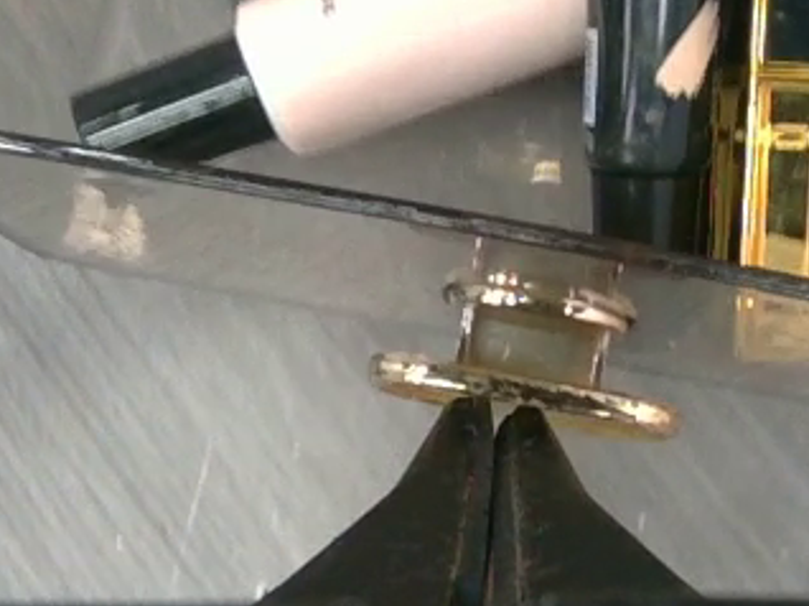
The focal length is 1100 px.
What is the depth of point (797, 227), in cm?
13.7
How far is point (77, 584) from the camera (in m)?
0.24
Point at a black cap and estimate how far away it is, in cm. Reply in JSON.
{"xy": [647, 204], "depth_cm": 14.3}
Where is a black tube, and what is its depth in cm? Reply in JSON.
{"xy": [662, 11], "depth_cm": 13.7}
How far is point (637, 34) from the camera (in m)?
0.14
